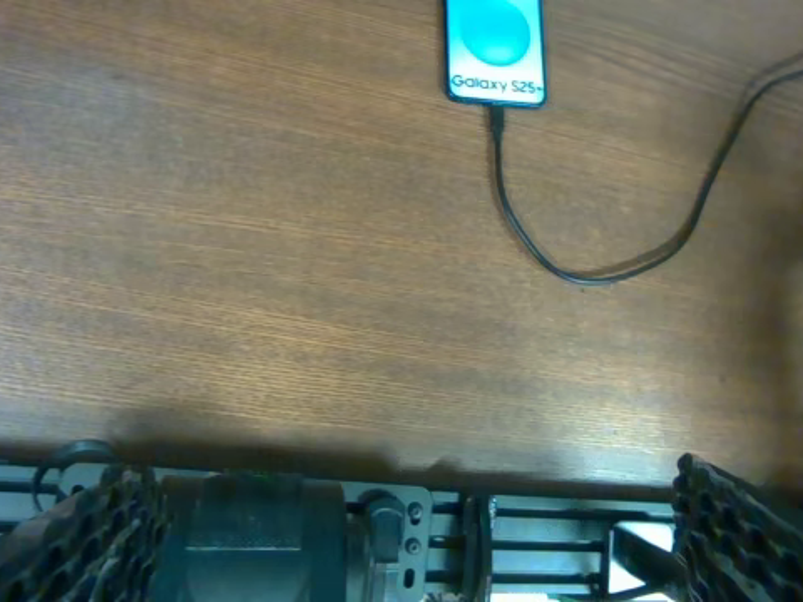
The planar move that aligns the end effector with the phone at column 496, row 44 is 2.0 inches right and 2.7 inches up.
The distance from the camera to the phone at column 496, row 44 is 15.5 inches.
